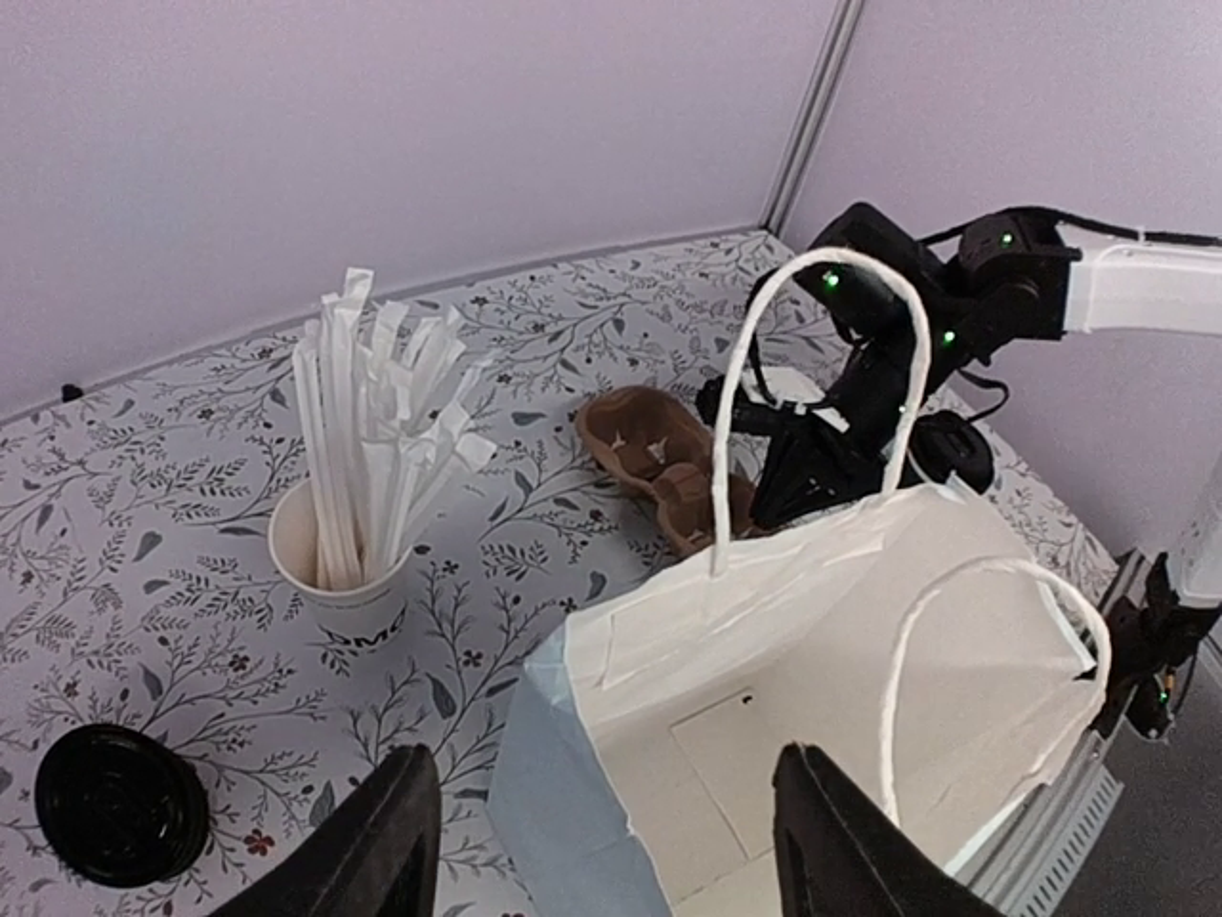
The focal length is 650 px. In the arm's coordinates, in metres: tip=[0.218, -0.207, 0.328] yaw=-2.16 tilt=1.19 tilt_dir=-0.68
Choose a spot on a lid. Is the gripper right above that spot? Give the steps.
Lid: pixel (121, 803)
Spot straight below the gripper: (494, 886)
Offset right in the picture ~ -0.212 m
Offset up in the picture ~ 0.001 m
Picture right, in the arm's axes = (cos(yaw), sin(yaw)) = (cos(-2.16), sin(-2.16)) = (-0.556, -0.831)
Picture up, in the arm's axes = (-sin(yaw), cos(yaw)) = (0.831, -0.556)
Move = offset right * picture right + offset up * picture up = -0.212 * (-0.556, -0.831) + 0.001 * (0.831, -0.556) = (0.119, 0.176) m
Target = tip + move = (0.218, -0.207) + (0.119, 0.176) = (0.337, -0.031) m
Length of the move = sqrt(0.119**2 + 0.176**2) = 0.212 m
Lined up (within 0.02 m)? 0.212 >= 0.02, so no
